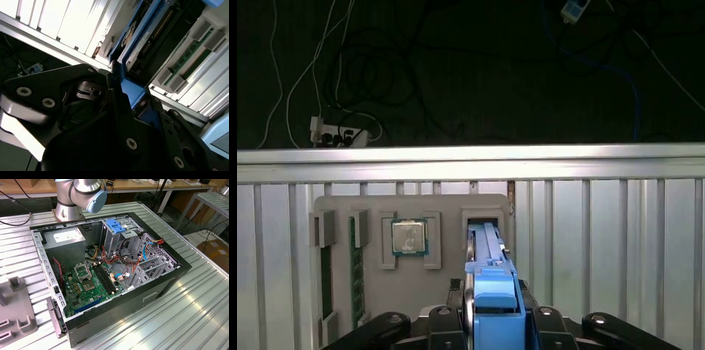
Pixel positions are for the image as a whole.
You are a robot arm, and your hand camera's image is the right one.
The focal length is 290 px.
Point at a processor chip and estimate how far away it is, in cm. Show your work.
Pixel: (408, 238)
Opposite edges: (408, 219), (410, 254)
Apparent size = √((410 − 408)² + (254 − 219)²) = 35 px
True size ≈ 3.6 cm
Distance = focal length × true size / apparent size = 290 × 3.6 / 35 = 29.8 cm
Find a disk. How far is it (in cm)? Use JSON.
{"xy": [493, 284], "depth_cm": 11.9}
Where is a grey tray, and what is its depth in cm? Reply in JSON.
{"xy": [412, 208], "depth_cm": 29.9}
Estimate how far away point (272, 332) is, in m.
0.319
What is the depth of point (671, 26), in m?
1.092
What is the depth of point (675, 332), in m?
0.305
